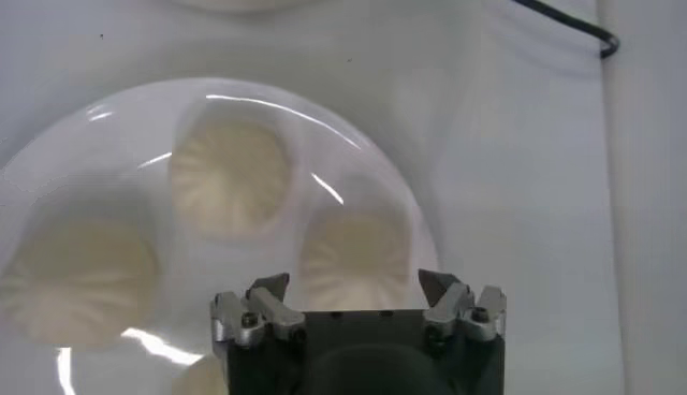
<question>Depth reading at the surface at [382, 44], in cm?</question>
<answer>30.6</answer>
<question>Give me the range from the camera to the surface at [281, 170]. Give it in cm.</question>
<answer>27.3</answer>
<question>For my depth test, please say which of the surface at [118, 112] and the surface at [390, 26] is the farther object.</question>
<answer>surface at [390, 26]</answer>
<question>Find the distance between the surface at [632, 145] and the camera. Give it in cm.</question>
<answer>33.6</answer>
